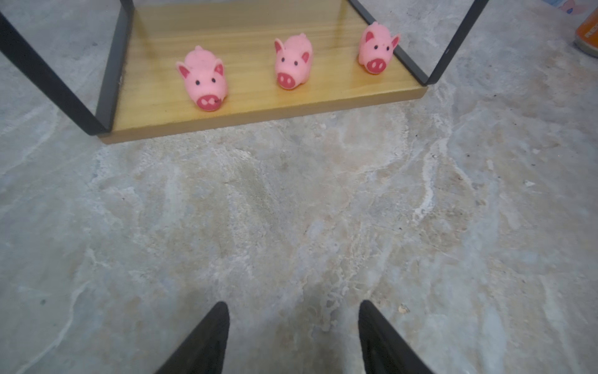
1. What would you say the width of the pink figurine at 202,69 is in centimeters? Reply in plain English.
The pink figurine at 202,69 is roughly 3.1 cm across.
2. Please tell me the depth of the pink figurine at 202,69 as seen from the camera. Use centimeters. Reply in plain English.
From the look of it, the pink figurine at 202,69 is 15.3 cm from the camera.
